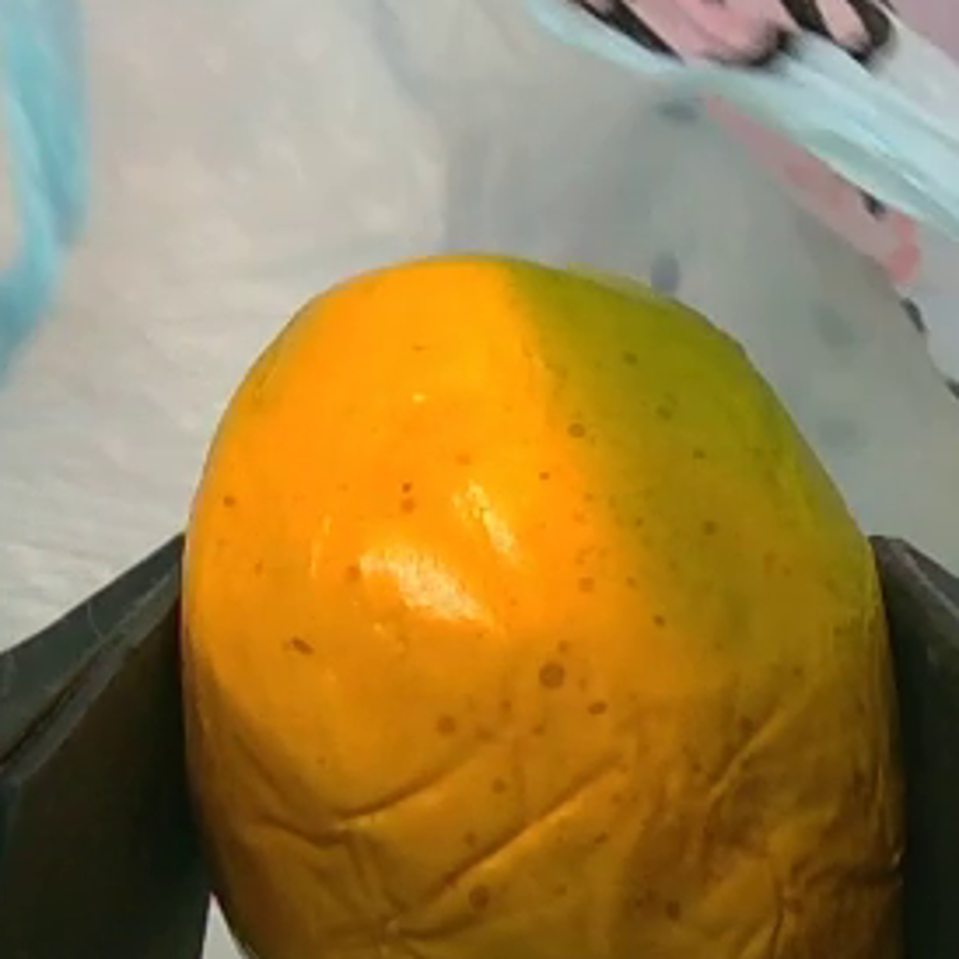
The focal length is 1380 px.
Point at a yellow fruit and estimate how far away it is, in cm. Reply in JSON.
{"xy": [533, 645], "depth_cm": 9.7}
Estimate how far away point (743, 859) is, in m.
0.099
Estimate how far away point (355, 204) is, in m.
0.307
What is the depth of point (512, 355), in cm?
10.9
